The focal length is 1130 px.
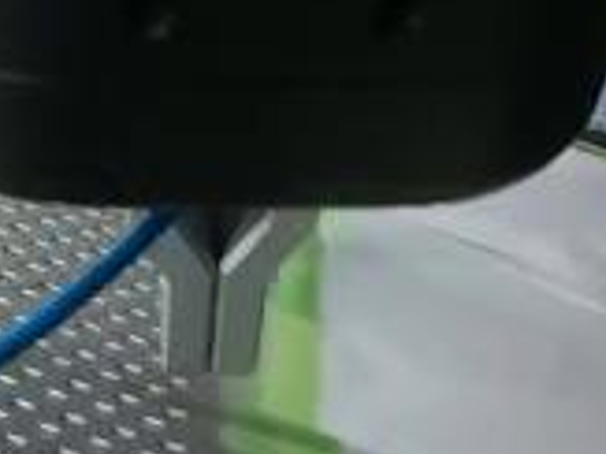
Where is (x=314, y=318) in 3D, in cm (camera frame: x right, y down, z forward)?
(0.5, 4.3, 54.4)

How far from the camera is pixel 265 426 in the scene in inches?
18.09

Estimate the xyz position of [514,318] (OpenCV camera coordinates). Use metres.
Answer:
(0.115, 0.050, 0.643)

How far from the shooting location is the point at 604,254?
0.783m

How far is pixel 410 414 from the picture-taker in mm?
512

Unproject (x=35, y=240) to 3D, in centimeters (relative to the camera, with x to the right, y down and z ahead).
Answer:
(-12.1, 0.5, 50.4)

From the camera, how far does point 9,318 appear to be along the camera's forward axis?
0.451 meters

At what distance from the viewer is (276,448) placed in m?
0.450

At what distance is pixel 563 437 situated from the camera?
21.80 inches

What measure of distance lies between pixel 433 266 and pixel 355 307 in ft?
0.299

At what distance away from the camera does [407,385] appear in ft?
1.747

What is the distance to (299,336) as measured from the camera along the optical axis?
0.524 m

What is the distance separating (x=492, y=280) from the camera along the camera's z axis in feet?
2.191
